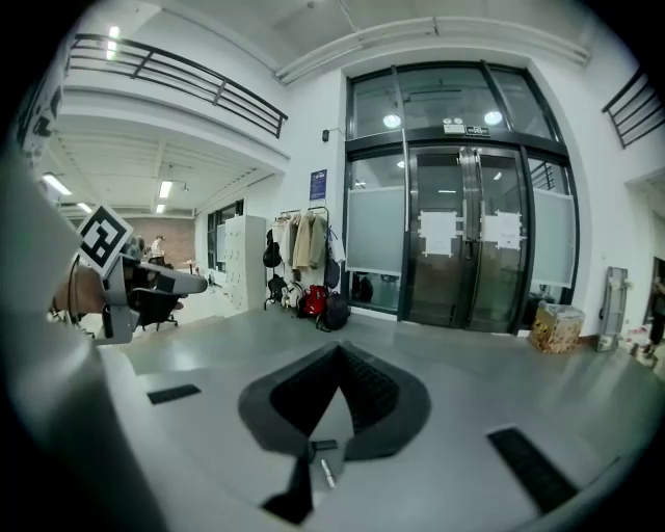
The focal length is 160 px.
what is the distance from camera to the point at column 198, row 216 minus the distance to the point at column 201, row 306
In centimeters, please. A rough figure will do. Return JSON. -> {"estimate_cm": 254}
Compute the depth of the point at column 318, row 190 in camera coordinates. In centimeters, please. A rough figure will do. Return JSON. -> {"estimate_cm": 227}
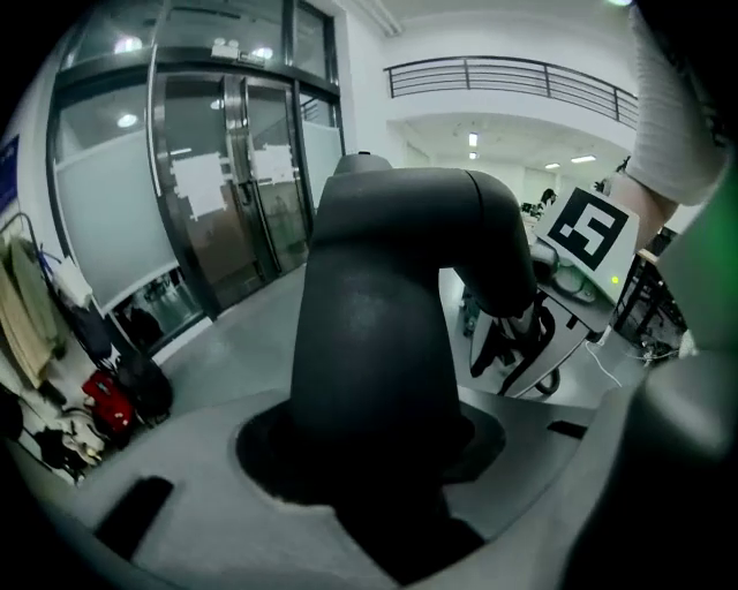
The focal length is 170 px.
what is the distance from camera to the point at column 505, row 160 minus the distance to the point at column 290, row 376
In centimeters, please. A rough figure will do. Return JSON. -> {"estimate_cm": 343}
Compute the depth of the point at column 509, row 176 in camera coordinates. In centimeters, please. A rough figure will do. Return JSON. -> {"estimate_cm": 462}
